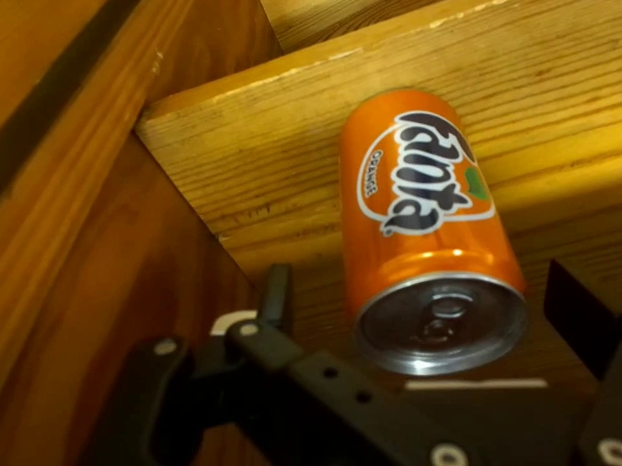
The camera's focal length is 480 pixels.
- more remote of the cabinet side wall seen at (158, 258) and the orange can seen at (423, 193): The cabinet side wall.
- distance camera to the spot at (94, 324): 14.9 cm.
- the spot at (96, 218) range from camera: 15.9 cm.
- depth offset the spot at (454, 76) relative to the spot at (308, 374): 10.8 cm.
- closer to viewer the spot at (425, 182) vs the spot at (12, 107): The spot at (12, 107).
